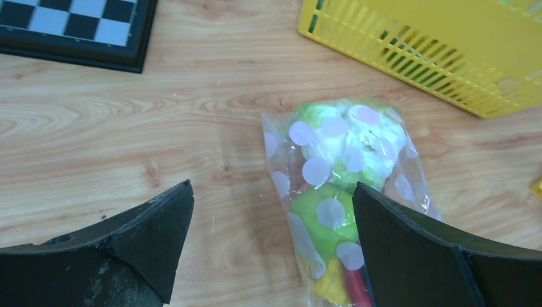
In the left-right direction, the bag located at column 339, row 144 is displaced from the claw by 2.5 in right.
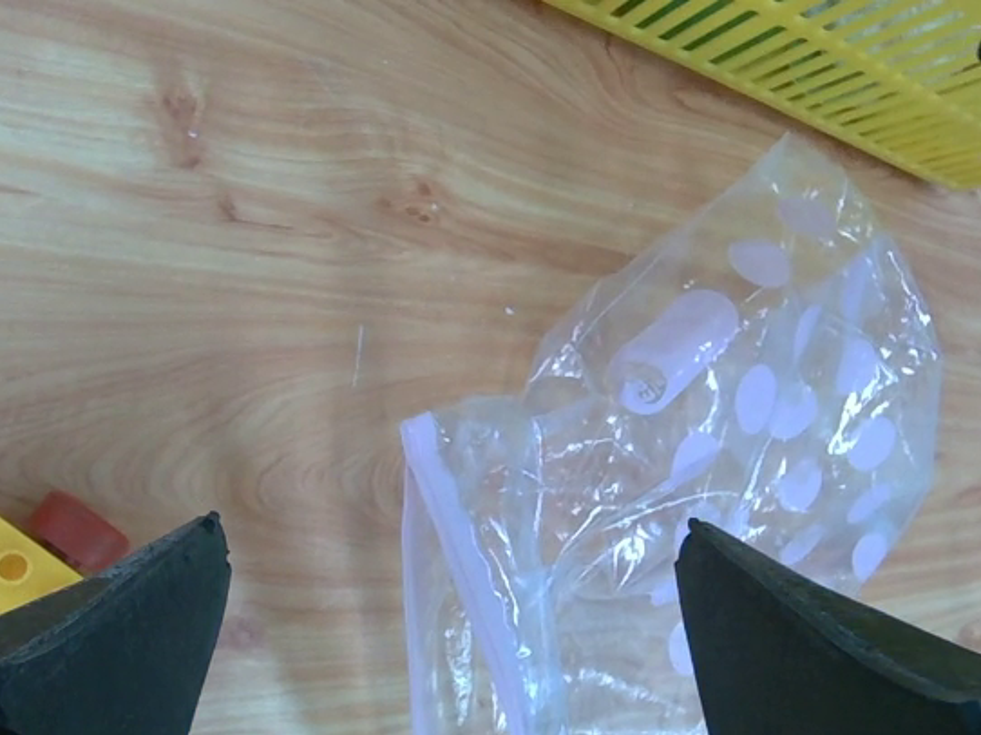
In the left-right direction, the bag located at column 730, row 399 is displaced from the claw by 3.9 in right.
